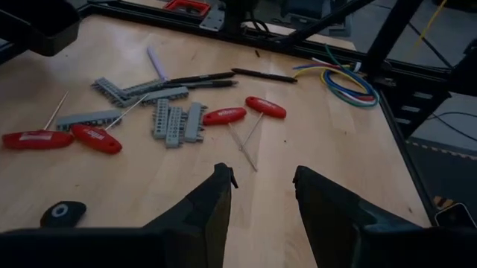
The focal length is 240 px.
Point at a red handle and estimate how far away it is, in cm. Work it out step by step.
Pixel: (257, 103)
Opposite edges: (246, 99), (286, 115)
Size in pixels = √((286 − 246)² + (115 − 99)²) = 43 px
Actual size ≈ 7.6 cm
Distance from the camera = focal length × actual size ÷ size in pixels = 240 × 7.6 ÷ 43 = 42.4 cm
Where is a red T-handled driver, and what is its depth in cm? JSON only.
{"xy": [40, 140], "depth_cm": 30.9}
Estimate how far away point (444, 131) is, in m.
1.982
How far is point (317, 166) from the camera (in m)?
0.369
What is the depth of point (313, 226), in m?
0.086
